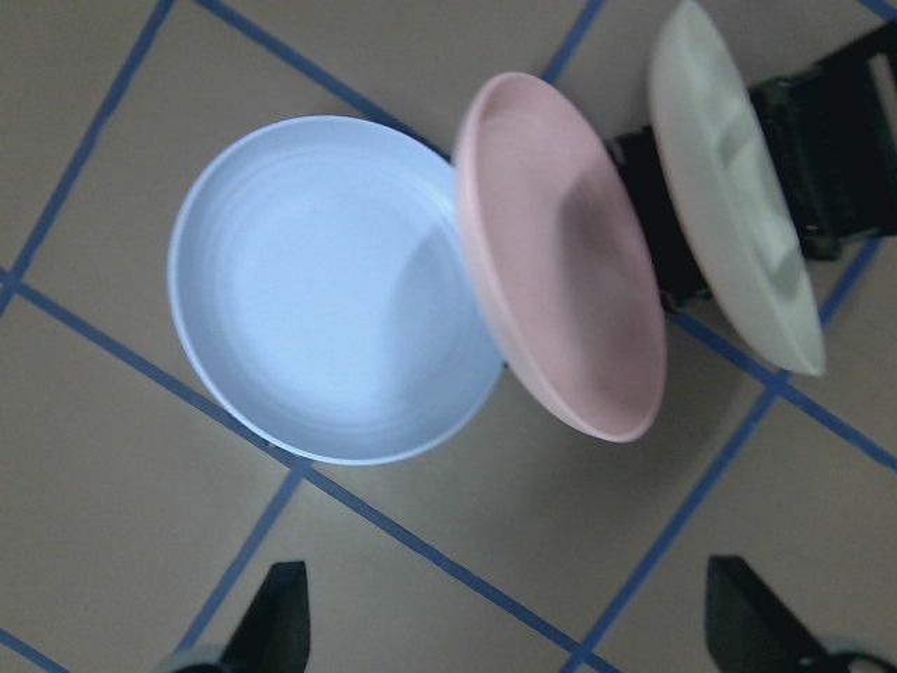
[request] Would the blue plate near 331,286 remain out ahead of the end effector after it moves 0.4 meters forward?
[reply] No.
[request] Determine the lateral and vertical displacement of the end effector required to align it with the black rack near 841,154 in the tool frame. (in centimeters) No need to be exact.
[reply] Right 23 centimeters / up 15 centimeters.
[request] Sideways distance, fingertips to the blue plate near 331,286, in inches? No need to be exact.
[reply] Left 4 inches.
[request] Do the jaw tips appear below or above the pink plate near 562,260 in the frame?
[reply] Below.
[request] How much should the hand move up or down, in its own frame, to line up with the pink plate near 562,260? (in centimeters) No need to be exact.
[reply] Up 8 centimeters.
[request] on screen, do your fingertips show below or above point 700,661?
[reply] Above.
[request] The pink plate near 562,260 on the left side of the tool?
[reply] No.
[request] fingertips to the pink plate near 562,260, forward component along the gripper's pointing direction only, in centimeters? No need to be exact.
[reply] 23 centimeters.
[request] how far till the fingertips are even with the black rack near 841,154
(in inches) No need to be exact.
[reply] 11 inches.
